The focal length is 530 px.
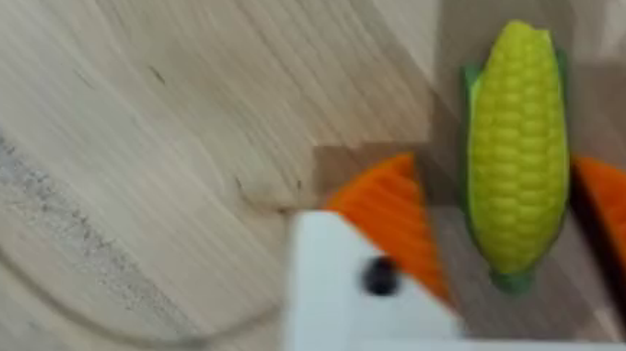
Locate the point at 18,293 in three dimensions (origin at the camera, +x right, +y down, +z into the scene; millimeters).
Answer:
(-123, 50, 238)

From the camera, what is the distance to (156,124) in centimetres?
20.4

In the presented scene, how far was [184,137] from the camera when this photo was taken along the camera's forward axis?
205mm

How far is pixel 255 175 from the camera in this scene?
8.16 inches

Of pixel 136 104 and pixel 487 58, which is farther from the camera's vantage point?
pixel 136 104

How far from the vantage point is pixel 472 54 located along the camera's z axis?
0.597 feet

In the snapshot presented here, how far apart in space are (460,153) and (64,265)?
167 mm

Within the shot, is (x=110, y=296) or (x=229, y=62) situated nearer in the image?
(x=229, y=62)

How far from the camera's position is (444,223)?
206 mm

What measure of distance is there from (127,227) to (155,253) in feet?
0.05

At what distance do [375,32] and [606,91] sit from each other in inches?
3.44

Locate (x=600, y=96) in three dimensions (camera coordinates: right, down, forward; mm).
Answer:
(105, -29, 182)

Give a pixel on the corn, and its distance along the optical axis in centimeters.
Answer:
[518, 152], 16.2 centimeters

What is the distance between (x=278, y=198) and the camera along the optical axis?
8.25 inches

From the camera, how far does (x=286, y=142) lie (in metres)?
0.20

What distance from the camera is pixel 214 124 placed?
0.661 ft

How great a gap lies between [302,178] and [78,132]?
86mm
